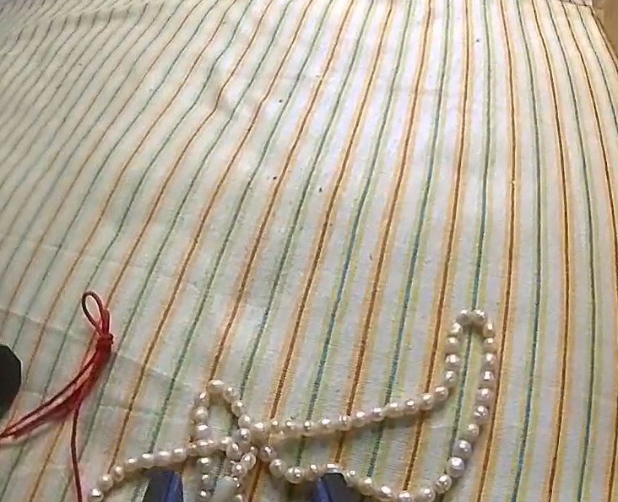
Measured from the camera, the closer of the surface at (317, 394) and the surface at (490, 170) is the surface at (317, 394).
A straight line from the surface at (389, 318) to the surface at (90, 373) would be 84 mm long.
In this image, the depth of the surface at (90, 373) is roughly 132 mm.
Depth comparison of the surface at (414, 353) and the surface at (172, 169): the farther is the surface at (172, 169).
